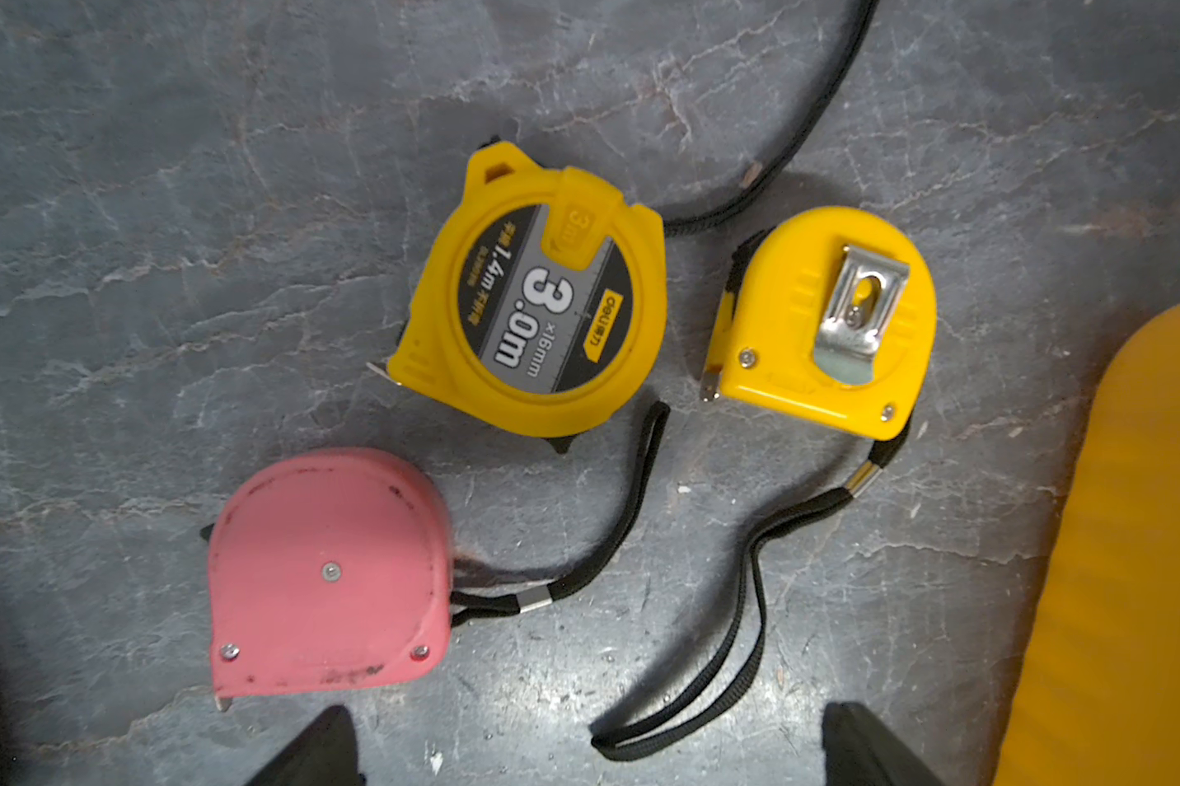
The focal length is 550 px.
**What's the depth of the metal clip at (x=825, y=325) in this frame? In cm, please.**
14.4 centimeters.

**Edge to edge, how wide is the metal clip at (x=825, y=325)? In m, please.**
0.017 meters.

